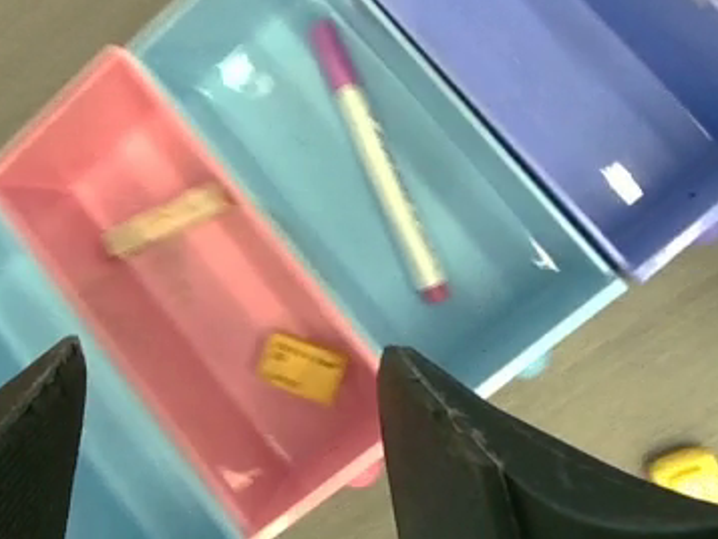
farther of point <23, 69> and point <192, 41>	Point <23, 69>.
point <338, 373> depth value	31.7 centimeters.
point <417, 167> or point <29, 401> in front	Point <29, 401>.
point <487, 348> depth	30.3 centimeters.
